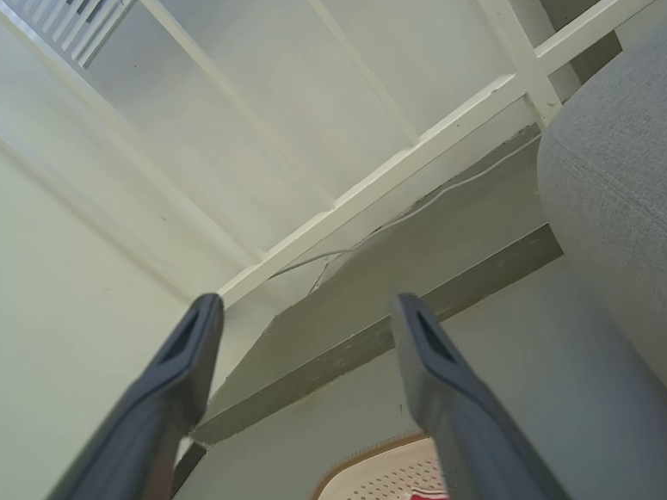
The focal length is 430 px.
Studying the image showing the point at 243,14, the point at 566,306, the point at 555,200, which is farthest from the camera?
the point at 243,14

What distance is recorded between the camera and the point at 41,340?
2.609ft

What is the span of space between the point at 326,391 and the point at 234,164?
572mm

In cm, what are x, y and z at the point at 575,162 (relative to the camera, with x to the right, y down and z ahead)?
(20.3, -7.4, 37.4)

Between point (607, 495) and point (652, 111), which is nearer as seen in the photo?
point (652, 111)

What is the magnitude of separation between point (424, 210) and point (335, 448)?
1.770 feet

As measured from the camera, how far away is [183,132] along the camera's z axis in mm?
969

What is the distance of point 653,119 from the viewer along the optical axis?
31.4 cm

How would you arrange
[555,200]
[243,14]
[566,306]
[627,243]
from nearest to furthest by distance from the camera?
[627,243] → [555,200] → [566,306] → [243,14]

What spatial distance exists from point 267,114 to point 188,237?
0.343 metres

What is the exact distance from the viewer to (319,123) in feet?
3.249

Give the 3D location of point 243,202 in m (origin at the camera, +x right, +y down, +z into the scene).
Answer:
(-0.224, -0.120, 1.050)

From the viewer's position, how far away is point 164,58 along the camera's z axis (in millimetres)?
898

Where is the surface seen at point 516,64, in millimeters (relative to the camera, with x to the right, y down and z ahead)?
(293, -296, 710)

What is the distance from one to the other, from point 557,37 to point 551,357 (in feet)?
1.639

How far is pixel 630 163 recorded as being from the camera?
0.316 m

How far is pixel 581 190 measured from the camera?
36.3 cm

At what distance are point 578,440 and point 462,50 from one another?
0.767 m

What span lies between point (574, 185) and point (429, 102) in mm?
653

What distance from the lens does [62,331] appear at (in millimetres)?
818

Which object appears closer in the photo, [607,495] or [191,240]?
[607,495]

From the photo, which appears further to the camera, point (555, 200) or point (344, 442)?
point (344, 442)

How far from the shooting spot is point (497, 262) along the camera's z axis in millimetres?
730
